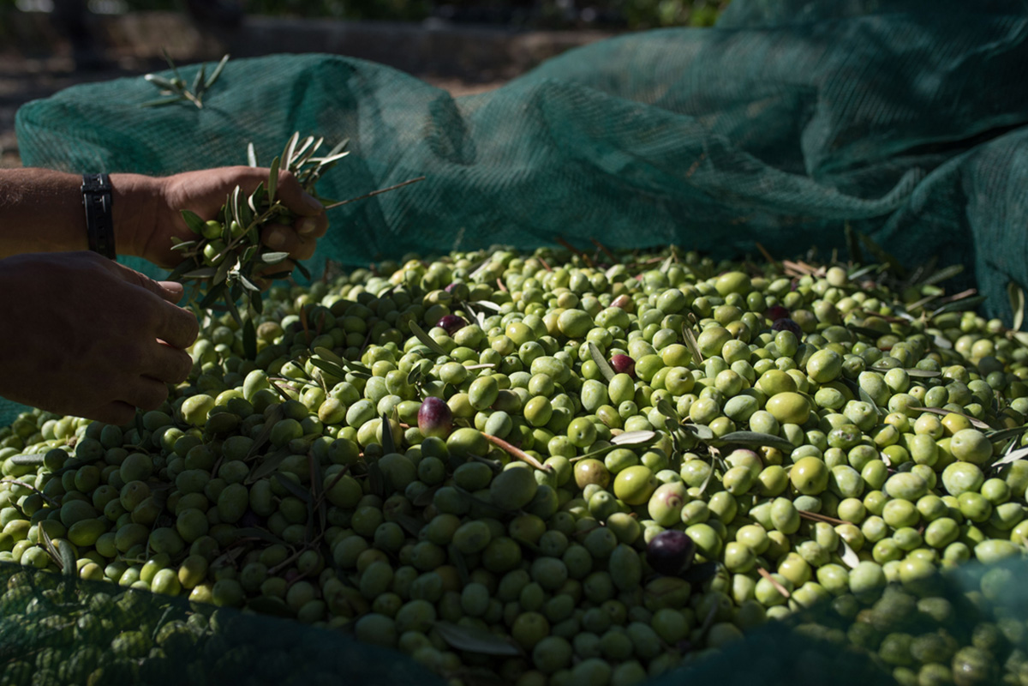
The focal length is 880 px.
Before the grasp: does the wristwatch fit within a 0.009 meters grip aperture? no
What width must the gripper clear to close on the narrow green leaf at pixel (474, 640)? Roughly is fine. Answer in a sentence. In reality, the narrow green leaf at pixel (474, 640) is 0.01 meters wide.
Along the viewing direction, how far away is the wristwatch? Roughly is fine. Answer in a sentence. Seen from the camera, the wristwatch lies at a depth of 0.68 meters.
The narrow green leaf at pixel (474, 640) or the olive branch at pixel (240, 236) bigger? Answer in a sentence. Setting the narrow green leaf at pixel (474, 640) against the olive branch at pixel (240, 236), the bigger one is the olive branch.
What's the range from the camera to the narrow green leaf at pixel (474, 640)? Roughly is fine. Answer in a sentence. In camera coordinates, the narrow green leaf at pixel (474, 640) has a depth of 0.45 meters.
